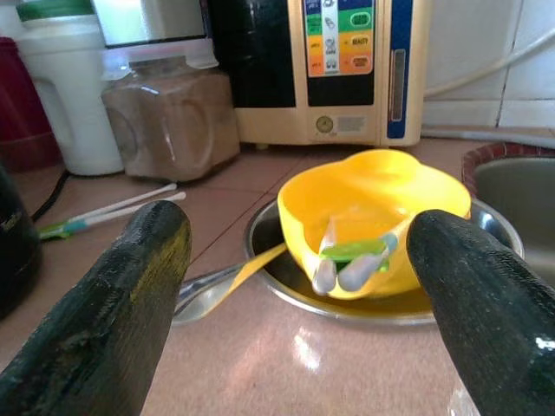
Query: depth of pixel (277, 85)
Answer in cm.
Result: About 39.4 cm
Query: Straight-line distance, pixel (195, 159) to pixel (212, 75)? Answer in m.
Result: About 0.091 m
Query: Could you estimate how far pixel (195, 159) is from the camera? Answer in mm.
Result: About 370 mm
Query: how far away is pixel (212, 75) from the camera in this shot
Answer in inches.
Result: About 14.5 in
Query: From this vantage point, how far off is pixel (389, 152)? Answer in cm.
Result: About 25.5 cm
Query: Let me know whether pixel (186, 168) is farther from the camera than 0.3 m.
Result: Yes
